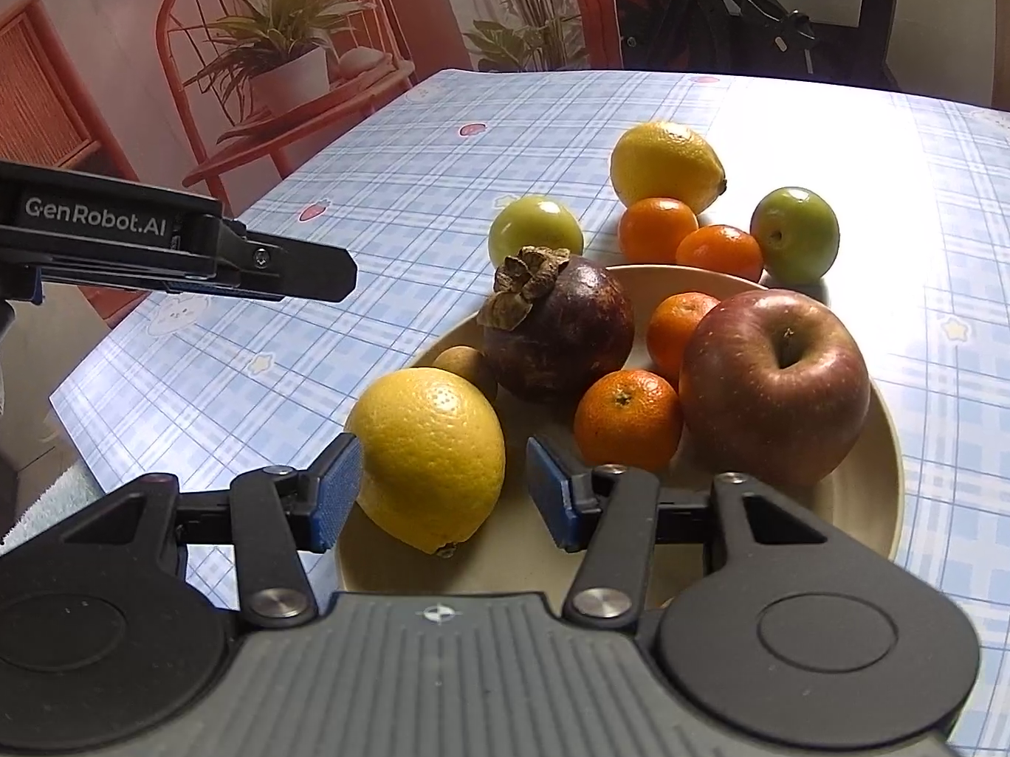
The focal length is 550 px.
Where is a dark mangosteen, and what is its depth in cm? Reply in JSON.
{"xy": [562, 325], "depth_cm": 18.4}
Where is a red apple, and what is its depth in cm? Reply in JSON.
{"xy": [776, 384], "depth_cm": 12.8}
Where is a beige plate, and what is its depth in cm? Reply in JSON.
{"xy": [883, 487], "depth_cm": 12.2}
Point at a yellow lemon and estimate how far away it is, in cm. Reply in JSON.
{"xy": [429, 457], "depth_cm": 15.8}
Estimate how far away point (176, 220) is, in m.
0.103
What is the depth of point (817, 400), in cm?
12.0
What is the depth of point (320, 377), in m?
0.285
